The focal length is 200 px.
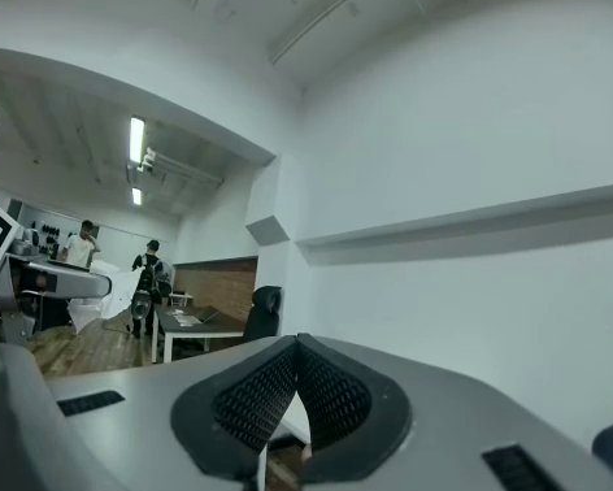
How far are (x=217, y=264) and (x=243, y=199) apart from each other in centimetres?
111.1

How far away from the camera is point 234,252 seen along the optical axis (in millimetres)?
2039

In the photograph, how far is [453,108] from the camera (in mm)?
698

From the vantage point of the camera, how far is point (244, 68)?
1.284 m

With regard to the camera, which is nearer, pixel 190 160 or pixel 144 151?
pixel 144 151

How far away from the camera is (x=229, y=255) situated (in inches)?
83.89

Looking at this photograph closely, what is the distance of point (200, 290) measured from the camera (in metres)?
3.015

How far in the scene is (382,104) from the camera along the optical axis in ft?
3.313

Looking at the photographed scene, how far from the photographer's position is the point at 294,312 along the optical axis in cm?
124.7

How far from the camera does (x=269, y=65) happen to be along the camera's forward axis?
147.9cm

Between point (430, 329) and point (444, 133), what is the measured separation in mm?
891

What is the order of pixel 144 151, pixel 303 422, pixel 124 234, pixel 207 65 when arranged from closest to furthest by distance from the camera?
pixel 303 422, pixel 207 65, pixel 144 151, pixel 124 234

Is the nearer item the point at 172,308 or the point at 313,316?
the point at 313,316

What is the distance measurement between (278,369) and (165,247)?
6.468 m

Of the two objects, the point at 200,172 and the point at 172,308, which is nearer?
the point at 172,308

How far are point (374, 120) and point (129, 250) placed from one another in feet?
20.846

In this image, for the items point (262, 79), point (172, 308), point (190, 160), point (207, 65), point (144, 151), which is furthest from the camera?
point (190, 160)

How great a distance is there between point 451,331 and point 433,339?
0.088 m

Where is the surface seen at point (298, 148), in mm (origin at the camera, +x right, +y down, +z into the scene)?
(-65, -815, 1546)

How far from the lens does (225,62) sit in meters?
1.157

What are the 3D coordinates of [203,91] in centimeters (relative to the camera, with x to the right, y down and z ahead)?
(-70.0, -106.2, 103.4)

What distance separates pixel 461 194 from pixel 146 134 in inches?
139.55

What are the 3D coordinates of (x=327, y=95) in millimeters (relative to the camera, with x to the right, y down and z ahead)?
(197, -1276, 1425)
